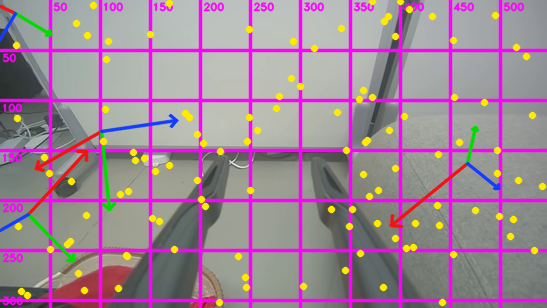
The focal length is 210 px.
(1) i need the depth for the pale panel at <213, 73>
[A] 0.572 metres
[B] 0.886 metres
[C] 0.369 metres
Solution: A
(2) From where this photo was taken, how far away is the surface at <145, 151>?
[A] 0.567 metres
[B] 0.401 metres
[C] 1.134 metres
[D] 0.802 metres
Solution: D
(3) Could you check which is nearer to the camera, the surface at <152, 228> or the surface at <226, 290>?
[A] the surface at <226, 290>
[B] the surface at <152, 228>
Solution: A
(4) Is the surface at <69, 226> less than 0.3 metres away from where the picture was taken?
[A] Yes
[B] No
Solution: B
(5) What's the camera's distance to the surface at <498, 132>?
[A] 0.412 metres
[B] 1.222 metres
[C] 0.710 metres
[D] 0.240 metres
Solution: D
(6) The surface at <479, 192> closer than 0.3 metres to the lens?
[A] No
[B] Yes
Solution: B
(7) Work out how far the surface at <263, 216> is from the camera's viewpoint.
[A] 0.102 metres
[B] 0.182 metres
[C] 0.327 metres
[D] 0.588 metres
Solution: D
